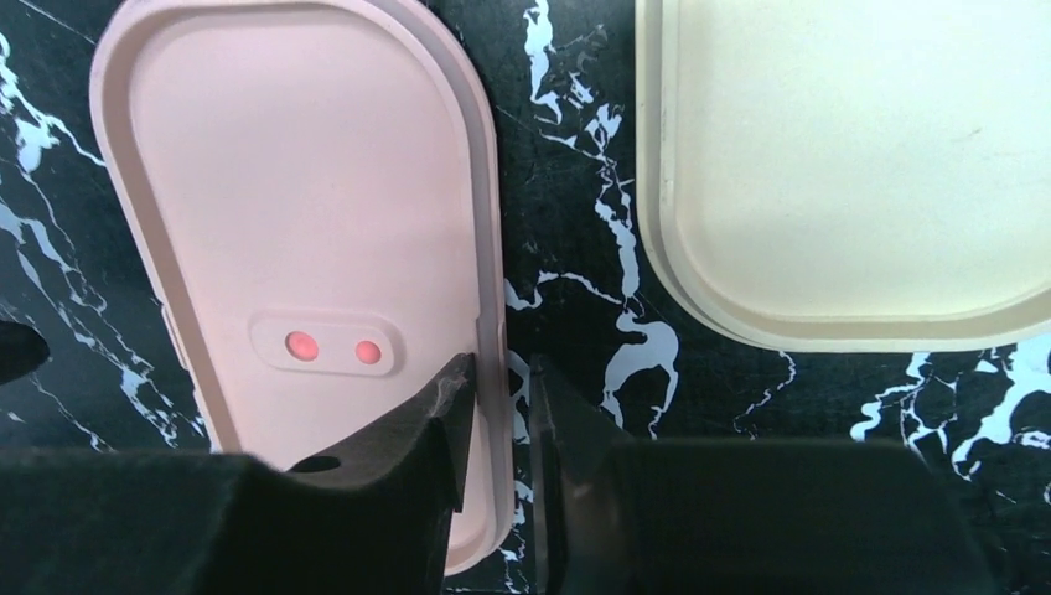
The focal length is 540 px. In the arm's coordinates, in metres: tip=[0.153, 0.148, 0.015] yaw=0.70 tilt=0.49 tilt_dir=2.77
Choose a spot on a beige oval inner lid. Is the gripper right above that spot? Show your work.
Beige oval inner lid: at (844, 216)
Going straight down, the gripper lands at: (498, 366)
Error right in the image ≈ 0.077 m
Error up in the image ≈ 0.048 m
Image right, in the arm's axes = (cos(yaw), sin(yaw)) = (cos(0.70), sin(0.70)) = (0.765, 0.644)
Image up, in the arm's axes = (-sin(yaw), cos(yaw)) = (-0.644, 0.765)
Move = error right × image right + error up × image up = 0.077 × (0.765, 0.644) + 0.048 × (-0.644, 0.765) = (0.028, 0.086) m
Goal = tip + move = (0.153, 0.148) + (0.028, 0.086) = (0.181, 0.234) m
Distance to move = √(0.028² + 0.086²) = 0.090 m
Lined up (within 0.02 m)? 0.090 ≥ 0.02, so no
